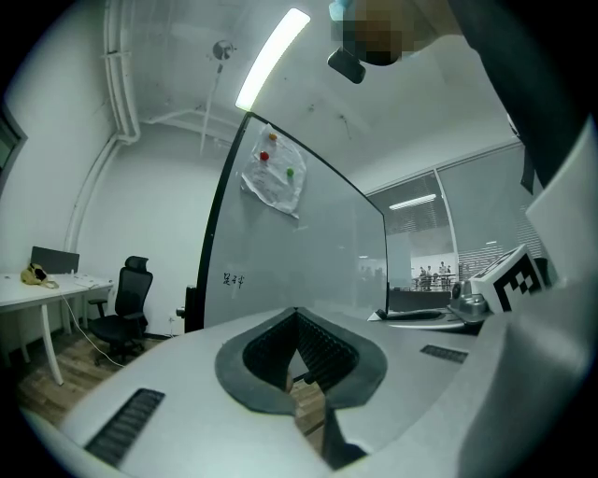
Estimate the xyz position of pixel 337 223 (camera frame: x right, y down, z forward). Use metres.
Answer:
(0.173, -0.069, 0.605)

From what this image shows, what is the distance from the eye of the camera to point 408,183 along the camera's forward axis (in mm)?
1504

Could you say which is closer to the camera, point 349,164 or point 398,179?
point 398,179

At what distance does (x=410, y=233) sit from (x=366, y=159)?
138.5cm

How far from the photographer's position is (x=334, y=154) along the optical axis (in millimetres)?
2596

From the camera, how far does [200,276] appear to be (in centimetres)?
25.2

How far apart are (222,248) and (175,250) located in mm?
2034

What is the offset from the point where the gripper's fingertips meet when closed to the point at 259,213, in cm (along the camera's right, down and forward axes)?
(-11.2, -12.2, 25.4)

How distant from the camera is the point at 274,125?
0.441 metres

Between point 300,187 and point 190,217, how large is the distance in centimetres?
208.0

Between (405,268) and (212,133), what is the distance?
11.538 feet

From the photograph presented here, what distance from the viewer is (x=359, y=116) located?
177.8 centimetres

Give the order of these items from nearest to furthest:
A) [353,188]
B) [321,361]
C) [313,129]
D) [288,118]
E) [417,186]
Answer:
[321,361]
[353,188]
[417,186]
[288,118]
[313,129]

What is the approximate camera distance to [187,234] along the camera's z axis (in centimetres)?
173.4

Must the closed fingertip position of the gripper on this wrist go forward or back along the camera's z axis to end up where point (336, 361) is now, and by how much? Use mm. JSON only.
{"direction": "back", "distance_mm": 53}

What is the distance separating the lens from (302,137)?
2.380 m

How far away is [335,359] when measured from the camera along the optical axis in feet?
0.190

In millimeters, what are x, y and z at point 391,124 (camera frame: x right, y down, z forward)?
(1518, -1865, 1661)

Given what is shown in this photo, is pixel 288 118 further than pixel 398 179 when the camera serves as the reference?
Yes

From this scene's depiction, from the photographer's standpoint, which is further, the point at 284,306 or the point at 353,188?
the point at 353,188

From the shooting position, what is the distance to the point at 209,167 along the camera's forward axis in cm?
203.0

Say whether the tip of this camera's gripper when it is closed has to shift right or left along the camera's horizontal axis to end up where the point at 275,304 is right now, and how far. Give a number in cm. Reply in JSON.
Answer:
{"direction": "left", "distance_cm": 7.0}

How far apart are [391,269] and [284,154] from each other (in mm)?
1769

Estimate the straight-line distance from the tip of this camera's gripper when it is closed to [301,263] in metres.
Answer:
0.328

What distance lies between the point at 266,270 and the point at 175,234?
2.086 m

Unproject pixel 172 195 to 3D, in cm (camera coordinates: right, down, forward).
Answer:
(-185.9, -64.5, 162.4)

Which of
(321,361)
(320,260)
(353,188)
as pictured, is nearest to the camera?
(321,361)
